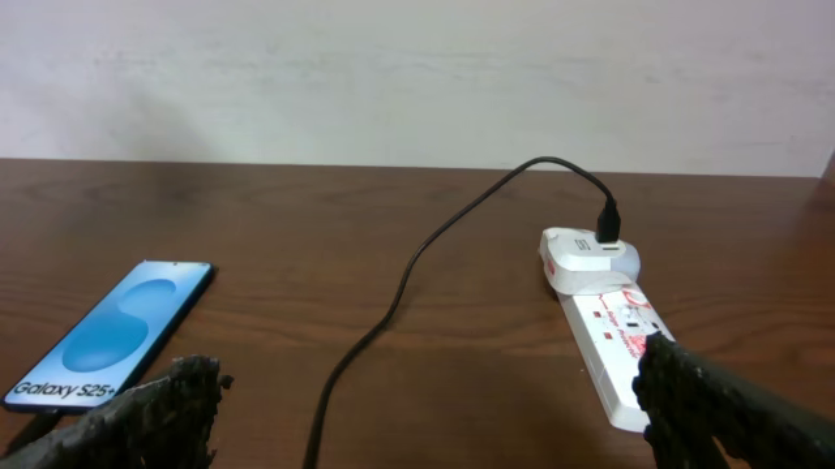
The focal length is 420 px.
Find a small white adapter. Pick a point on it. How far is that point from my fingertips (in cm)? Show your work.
Where the fingertips would meet: pixel (413, 388), depth ≈ 9.5 cm
Small white adapter: pixel (592, 269), depth ≈ 33.1 cm
Forward = object depth - fingertip depth = 33.1 - 9.5 = 23.6 cm
Right of the fingertips ≈ 14.1 cm
Down from the fingertips ≈ -0.6 cm
Distance = sqrt(forward^2 + right^2 + down^2) = sqrt(23.6^2 + 14.1^2 + (-0.6)^2) = 27.5 cm
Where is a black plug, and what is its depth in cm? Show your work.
Location: (607, 235)
Edge pixels: (608, 199), (608, 242)
Span in pixels = 242 - 199 = 43 px
Real span ≈ 3.6 cm
Depth = focal length * real span / span in pixels = 420 * 3.6 / 43 = 35.2 cm
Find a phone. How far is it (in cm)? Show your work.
Location: (97, 362)
Edge pixels: (46, 411), (197, 262)
Span in pixels = sqrt((197 - 46)^2 + (411 - 262)^2) = 212 px
Real span ≈ 15.5 cm
Depth = focal length * real span / span in pixels = 420 * 15.5 / 212 = 30.7 cm
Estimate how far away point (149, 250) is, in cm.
42.7
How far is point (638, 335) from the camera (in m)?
0.30
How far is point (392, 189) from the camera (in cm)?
55.1
